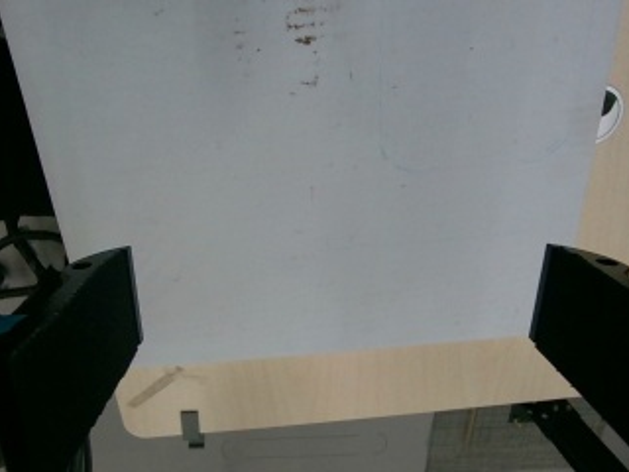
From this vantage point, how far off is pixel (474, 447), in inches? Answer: Its depth is about 57.7 in.
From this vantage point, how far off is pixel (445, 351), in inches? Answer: Its depth is about 19.9 in.
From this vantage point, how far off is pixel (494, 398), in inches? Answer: Its depth is about 21.3 in.
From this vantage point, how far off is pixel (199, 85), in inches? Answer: Its depth is about 13.9 in.
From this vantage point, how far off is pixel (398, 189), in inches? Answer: Its depth is about 16.0 in.
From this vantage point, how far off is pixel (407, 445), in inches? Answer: Its depth is about 56.3 in.
